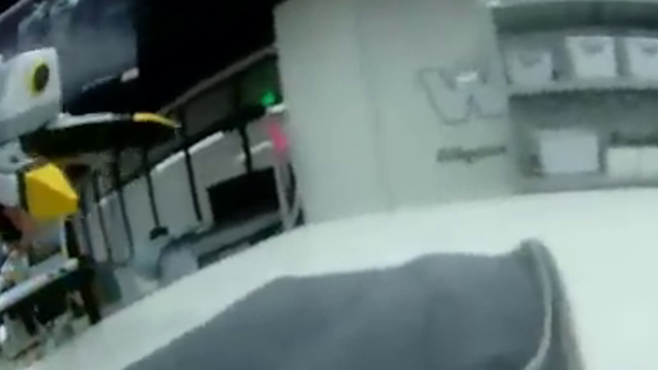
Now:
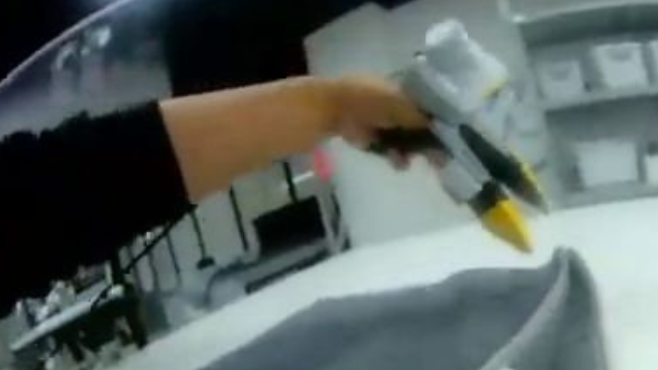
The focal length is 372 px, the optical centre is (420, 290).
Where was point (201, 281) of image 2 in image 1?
[154, 252]
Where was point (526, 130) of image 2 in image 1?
[488, 112]
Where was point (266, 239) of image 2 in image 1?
[219, 209]
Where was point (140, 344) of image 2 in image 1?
[93, 318]
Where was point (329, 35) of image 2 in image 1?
[299, 5]
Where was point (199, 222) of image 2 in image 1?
[154, 188]
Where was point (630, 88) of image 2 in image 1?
[600, 80]
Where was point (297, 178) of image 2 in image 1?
[254, 148]
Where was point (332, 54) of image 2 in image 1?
[300, 24]
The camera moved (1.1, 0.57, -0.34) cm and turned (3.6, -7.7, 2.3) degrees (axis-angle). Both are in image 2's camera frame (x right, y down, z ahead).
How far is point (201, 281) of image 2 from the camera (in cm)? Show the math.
Match in image 1: (154, 252)
Lens distortion: too large to triangulate
Depth by eye ≈ 220.3 cm
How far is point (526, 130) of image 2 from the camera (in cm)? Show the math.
Match in image 1: (488, 112)
Lens distortion: too large to triangulate
Depth by eye ≈ 246.9 cm
